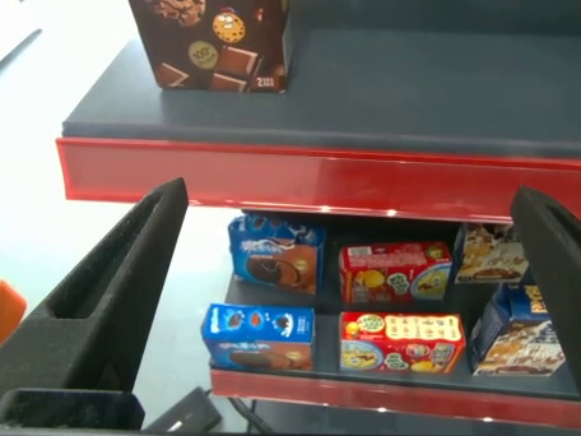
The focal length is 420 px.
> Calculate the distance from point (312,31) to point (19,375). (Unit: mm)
319 mm
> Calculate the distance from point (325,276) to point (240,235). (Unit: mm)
142 mm
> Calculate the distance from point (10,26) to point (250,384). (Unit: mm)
2352 mm
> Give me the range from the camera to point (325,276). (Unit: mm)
626 mm
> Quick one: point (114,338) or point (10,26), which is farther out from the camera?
point (10,26)
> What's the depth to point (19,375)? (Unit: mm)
69 mm
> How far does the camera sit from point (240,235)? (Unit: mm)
599 mm
